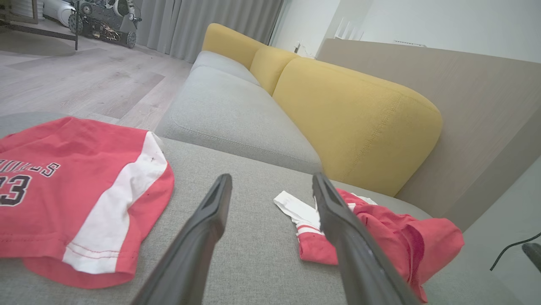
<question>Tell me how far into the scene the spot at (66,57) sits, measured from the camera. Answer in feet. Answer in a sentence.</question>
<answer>The distance from the camera to the spot at (66,57) is 5.0 feet.</answer>
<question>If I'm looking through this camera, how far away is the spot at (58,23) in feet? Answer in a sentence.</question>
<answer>The camera is separated from the spot at (58,23) by 7.3 feet.</answer>
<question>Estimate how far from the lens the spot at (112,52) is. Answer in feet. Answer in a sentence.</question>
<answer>From the lens, the spot at (112,52) is about 6.9 feet away.</answer>
